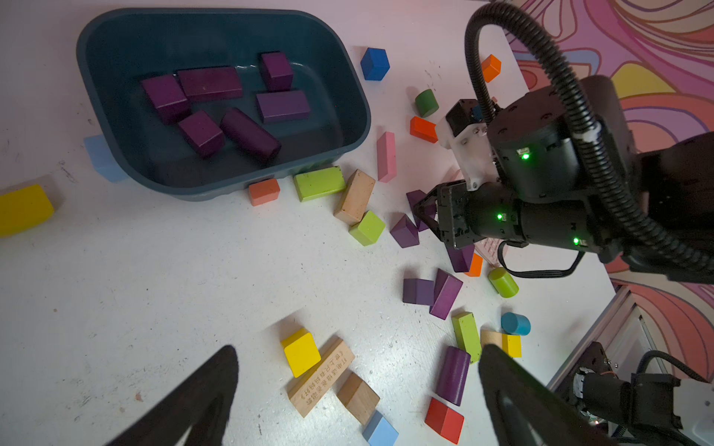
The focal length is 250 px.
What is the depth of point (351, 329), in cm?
30.0
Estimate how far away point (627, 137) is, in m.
0.153
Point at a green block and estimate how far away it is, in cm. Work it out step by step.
Position in the image: (318, 183)
Opposite edges: (296, 189), (343, 176)
Size in the image = sqrt((343 - 296)^2 + (189 - 176)^2) = 49 px
True size: about 6.0 cm
Depth = focal length * true size / size in the image = 250 * 6.0 / 49 = 30.6 cm
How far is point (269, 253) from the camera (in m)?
0.280
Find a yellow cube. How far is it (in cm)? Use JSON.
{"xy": [301, 350], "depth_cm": 24.7}
